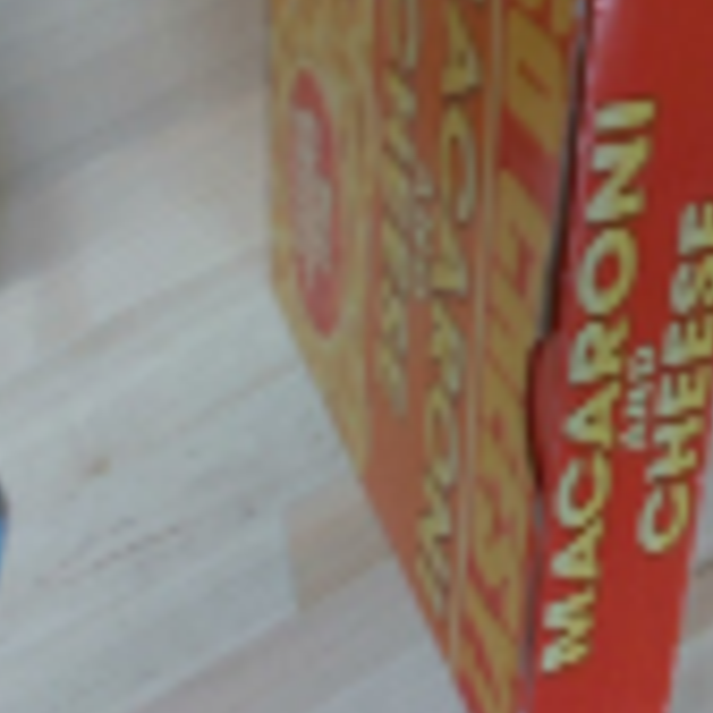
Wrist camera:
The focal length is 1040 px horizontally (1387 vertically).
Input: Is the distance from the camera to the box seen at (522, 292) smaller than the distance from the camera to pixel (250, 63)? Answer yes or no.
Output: yes
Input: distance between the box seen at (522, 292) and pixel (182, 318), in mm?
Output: about 155 mm
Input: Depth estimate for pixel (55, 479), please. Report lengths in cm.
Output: about 31.7 cm
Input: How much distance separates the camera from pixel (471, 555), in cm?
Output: about 21.3 cm
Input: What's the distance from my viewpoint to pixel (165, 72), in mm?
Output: about 289 mm
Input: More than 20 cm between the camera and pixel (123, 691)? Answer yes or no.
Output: yes
